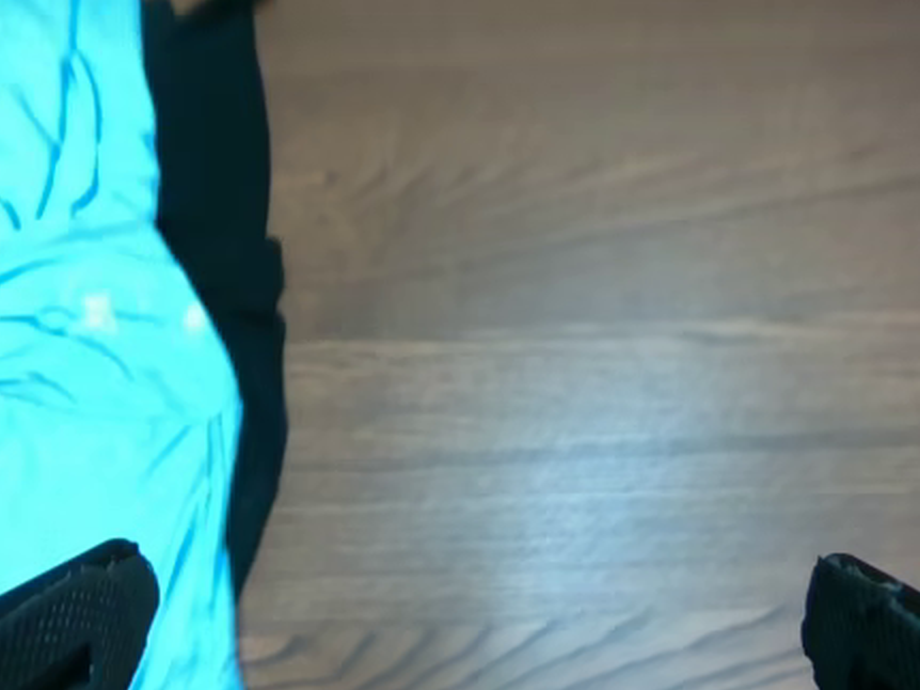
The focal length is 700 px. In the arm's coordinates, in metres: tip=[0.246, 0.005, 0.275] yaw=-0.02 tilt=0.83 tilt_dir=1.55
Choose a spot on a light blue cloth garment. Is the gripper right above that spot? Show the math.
Light blue cloth garment: pixel (24, 381)
Going straight down, the gripper lands at: (471, 599)
Gap right in the picture ≈ -0.243 m
Gap up in the picture ≈ 0.105 m
Picture right, in the arm's axes = (cos(yaw), sin(yaw)) = (cos(-0.02), sin(-0.02)) = (1.000, -0.020)
Picture up, in the arm's axes = (-sin(yaw), cos(yaw)) = (0.020, 1.000)
Move = gap right × picture right + gap up × picture up = -0.243 × (1.000, -0.020) + 0.105 × (0.020, 1.000) = (-0.241, 0.110) m
Target = tip + move = (0.246, 0.005) + (-0.241, 0.110) = (0.005, 0.115) m
Distance to move = √((-0.241)² + 0.110²) = 0.265 m
Lined up (within 0.02 m)? 0.265 ≥ 0.02, so no
